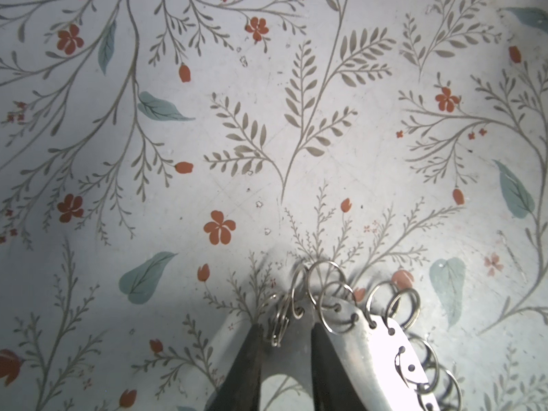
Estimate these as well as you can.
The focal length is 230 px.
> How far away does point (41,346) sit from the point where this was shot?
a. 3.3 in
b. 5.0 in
b
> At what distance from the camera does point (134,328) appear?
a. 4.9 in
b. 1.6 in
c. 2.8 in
a
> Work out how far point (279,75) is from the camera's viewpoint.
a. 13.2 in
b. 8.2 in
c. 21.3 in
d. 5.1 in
d
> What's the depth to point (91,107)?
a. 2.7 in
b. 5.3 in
b
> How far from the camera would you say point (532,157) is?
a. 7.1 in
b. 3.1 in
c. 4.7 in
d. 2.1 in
c
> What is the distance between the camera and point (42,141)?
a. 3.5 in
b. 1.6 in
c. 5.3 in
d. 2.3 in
c
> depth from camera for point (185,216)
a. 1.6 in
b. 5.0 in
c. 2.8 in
b
